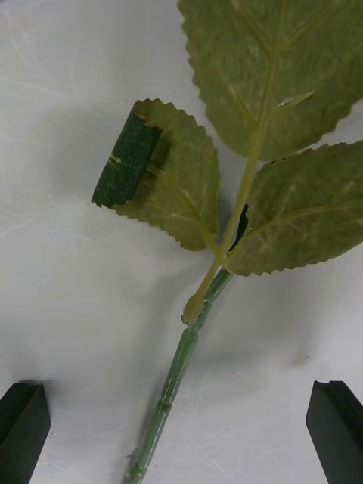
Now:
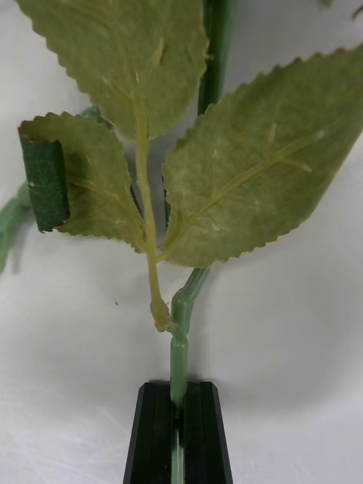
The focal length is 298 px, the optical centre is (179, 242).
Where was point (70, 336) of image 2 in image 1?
out of view
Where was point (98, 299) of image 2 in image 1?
out of view
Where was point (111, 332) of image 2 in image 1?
out of view
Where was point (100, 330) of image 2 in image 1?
out of view
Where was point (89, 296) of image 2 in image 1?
out of view
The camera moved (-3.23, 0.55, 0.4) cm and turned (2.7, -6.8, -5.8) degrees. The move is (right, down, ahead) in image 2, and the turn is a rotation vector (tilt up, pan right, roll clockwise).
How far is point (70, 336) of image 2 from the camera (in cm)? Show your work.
In image 1: out of view, so can't triangulate
Depth ≈ 9.4 cm
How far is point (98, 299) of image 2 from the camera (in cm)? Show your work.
In image 1: out of view, so can't triangulate
Depth ≈ 9.1 cm
